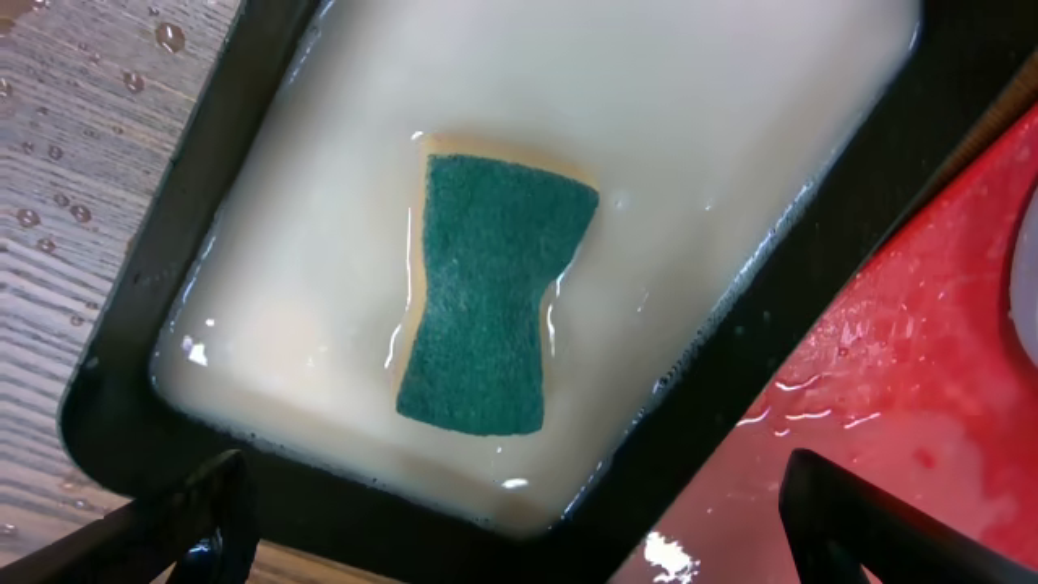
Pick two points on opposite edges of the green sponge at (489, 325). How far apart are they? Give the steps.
Actual size: about 10.0 cm
Edge pixels: (472, 434), (516, 162)
Size in the image = sqrt((516 - 472)^2 + (434 - 162)^2) = 276 px
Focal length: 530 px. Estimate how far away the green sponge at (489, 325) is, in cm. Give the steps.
Depth = focal length * actual size / size in the image = 530 * 10.0 / 276 = 19.2 cm
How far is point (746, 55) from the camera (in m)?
0.17
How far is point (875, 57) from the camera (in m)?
0.18
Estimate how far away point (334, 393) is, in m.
0.19
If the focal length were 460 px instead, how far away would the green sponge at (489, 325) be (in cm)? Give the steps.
Depth = focal length * actual size / size in the image = 460 * 10.0 / 276 = 16.7 cm
